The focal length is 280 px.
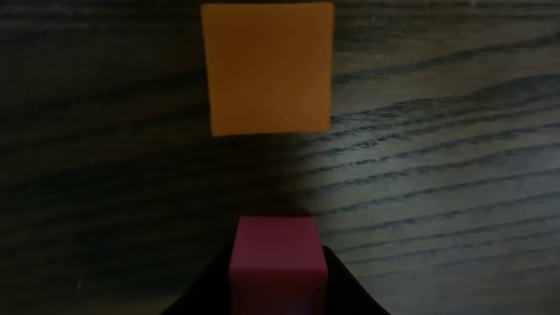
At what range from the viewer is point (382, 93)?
0.088 metres

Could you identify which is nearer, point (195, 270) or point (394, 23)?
point (394, 23)

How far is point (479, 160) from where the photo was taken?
0.098 metres

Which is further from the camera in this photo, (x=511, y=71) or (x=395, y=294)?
(x=395, y=294)

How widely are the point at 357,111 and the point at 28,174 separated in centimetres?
10.4

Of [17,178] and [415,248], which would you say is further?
[415,248]

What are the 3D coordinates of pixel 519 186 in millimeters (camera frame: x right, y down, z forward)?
(90, 10, 102)

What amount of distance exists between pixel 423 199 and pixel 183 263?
0.292 feet

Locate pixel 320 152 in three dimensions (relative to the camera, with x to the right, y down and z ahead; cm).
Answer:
(1.5, -0.2, 9.2)

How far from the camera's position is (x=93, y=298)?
103 mm

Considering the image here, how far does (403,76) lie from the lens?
0.087 meters

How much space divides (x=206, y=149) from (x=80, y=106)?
0.124 feet

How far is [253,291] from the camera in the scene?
0.074 meters

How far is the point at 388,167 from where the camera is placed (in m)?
0.096

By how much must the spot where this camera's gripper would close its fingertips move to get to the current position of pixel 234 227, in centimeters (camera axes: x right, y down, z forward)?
(-1.4, -1.2, 0.2)

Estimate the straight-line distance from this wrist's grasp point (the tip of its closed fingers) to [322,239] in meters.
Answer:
0.019

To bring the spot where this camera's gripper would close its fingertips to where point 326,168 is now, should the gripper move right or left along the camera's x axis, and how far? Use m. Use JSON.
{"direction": "right", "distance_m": 0.017}

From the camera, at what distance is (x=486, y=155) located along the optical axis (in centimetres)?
9.7

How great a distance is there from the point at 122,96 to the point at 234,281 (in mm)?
61

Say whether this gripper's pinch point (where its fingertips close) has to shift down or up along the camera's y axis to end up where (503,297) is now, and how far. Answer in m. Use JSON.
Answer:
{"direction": "down", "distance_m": 0.023}

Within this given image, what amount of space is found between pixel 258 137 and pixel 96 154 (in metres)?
0.050

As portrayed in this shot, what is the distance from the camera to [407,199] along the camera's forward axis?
0.100 metres

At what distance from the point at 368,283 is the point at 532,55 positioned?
0.311 feet

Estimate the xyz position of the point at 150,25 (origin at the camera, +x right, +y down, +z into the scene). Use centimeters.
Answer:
(-3.4, -3.6, 7.7)

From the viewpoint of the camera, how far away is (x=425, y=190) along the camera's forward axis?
0.100m
